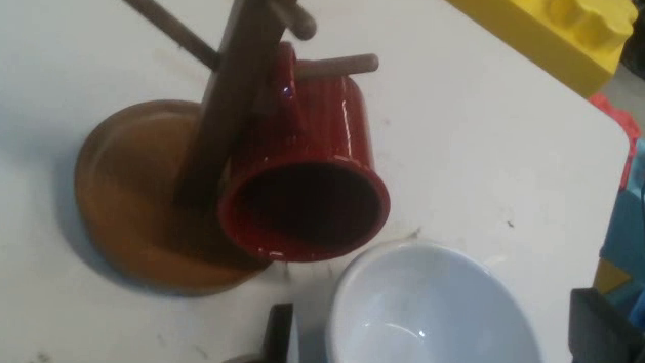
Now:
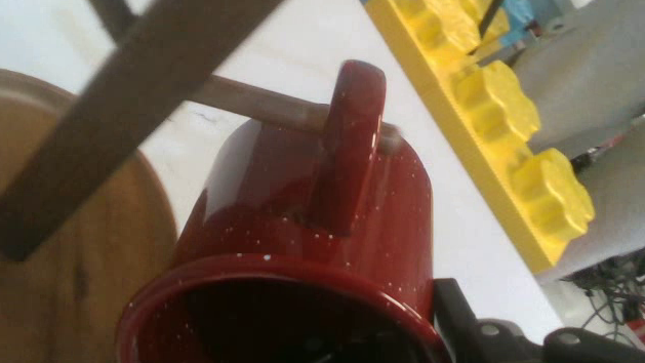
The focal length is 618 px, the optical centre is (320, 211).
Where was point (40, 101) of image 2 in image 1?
[172, 113]
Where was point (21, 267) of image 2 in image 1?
[206, 211]
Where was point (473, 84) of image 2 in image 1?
out of view
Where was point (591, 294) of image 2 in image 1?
out of view
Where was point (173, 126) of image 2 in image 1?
hidden
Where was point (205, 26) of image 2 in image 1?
[252, 44]
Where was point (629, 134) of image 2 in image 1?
out of view
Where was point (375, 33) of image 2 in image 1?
out of view
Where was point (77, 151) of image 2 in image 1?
[213, 132]
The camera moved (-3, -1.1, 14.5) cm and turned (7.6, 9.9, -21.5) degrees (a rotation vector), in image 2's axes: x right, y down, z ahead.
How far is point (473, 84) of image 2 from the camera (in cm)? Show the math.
Same point in image 1: out of view, so can't triangulate
Depth ≈ 87.0 cm
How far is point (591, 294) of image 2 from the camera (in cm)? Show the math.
Same point in image 1: out of view, so can't triangulate
Depth ≈ 213.7 cm
